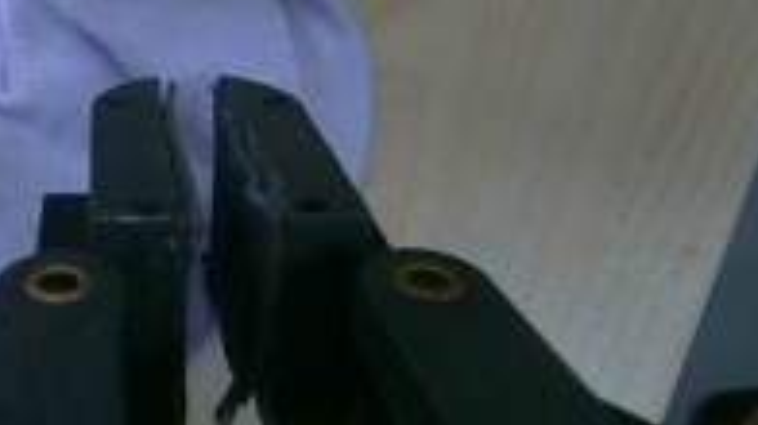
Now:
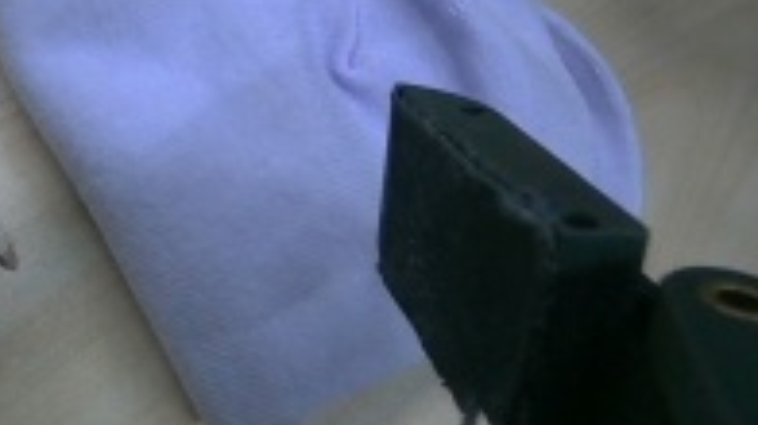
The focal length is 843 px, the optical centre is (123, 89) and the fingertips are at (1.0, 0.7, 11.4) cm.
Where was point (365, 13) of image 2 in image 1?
[7, 19]
